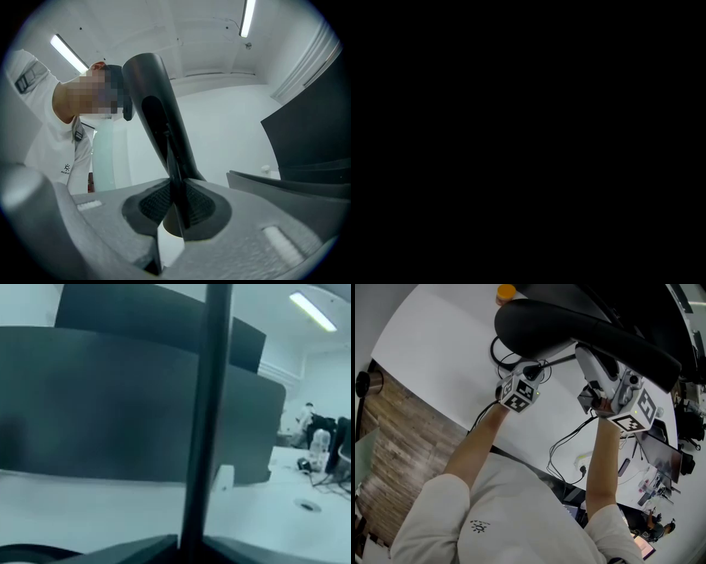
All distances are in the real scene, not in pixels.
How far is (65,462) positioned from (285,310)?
4.344 metres

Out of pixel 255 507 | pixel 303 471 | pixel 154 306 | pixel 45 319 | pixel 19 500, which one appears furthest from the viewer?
pixel 45 319

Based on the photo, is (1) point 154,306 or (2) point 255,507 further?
(1) point 154,306

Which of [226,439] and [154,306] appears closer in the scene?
[226,439]

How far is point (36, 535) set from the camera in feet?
0.508

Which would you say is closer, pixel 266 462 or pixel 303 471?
pixel 266 462

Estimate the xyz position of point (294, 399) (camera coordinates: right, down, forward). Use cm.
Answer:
(298.6, -69.6, 403.3)

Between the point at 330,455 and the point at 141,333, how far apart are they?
790 millimetres

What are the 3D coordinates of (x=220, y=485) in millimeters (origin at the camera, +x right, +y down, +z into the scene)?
(98, 129, 357)

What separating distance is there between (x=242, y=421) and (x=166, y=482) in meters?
0.210

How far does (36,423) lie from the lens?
0.265m

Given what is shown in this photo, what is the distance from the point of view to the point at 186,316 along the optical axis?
0.467 m

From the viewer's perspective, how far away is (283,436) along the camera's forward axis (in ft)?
12.789

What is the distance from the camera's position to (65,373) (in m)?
0.268

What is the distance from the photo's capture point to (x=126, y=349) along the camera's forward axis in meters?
0.289

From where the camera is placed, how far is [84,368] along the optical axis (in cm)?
27.5

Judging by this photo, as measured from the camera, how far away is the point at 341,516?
0.273m

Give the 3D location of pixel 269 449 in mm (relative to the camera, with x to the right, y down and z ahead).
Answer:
(227, 57, 395)

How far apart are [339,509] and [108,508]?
0.521 meters

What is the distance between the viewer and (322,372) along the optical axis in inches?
134.54

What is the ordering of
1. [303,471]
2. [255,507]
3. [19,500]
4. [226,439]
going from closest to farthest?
[19,500] < [255,507] < [226,439] < [303,471]

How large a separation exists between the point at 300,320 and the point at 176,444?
4477mm

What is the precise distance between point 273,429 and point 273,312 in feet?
13.353
